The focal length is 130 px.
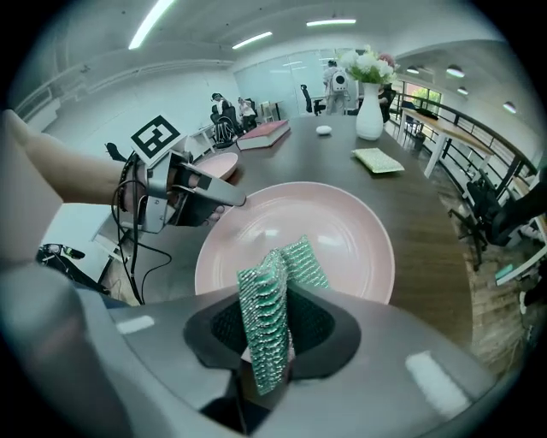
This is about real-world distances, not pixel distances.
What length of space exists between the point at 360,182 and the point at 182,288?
16.02 inches

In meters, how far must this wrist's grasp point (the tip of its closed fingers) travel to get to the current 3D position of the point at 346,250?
0.119

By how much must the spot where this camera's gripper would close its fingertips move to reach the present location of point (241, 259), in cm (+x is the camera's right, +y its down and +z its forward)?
(-4.2, 0.6, 8.2)

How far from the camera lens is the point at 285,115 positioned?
383.3cm

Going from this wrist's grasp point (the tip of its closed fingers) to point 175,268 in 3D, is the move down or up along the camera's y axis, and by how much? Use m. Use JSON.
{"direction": "down", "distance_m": 0.043}

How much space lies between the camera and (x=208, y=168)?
46.9cm

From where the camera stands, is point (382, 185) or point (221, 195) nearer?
point (221, 195)

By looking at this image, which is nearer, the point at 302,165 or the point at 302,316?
the point at 302,316

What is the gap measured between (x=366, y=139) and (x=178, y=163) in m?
0.563

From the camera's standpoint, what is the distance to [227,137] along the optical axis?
1948 mm

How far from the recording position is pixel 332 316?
0.053m

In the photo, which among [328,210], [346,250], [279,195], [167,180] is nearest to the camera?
[167,180]

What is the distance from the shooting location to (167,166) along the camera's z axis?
0.407 ft

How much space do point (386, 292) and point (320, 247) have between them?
0.098m

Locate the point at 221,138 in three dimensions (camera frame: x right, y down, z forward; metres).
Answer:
(-0.914, -1.455, 1.961)

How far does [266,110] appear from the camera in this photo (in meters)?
0.699

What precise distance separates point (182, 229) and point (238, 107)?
5.198 metres

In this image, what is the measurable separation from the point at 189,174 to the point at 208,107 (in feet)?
15.832

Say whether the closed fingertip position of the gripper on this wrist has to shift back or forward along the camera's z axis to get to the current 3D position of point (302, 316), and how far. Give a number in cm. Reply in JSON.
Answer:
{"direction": "back", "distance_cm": 3.1}

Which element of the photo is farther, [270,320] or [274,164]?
[274,164]

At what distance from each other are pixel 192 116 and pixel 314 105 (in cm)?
334.1

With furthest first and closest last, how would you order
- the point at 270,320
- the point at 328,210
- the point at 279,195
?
the point at 279,195 > the point at 328,210 > the point at 270,320

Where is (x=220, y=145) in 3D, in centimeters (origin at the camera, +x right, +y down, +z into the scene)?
(-95.3, -133.2, 201.4)

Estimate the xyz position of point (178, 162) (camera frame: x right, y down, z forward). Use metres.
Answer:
(-0.127, -0.077, 0.141)

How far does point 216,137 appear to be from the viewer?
1965mm

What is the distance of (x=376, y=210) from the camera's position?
0.635 ft

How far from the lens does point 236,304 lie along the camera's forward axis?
7.3cm
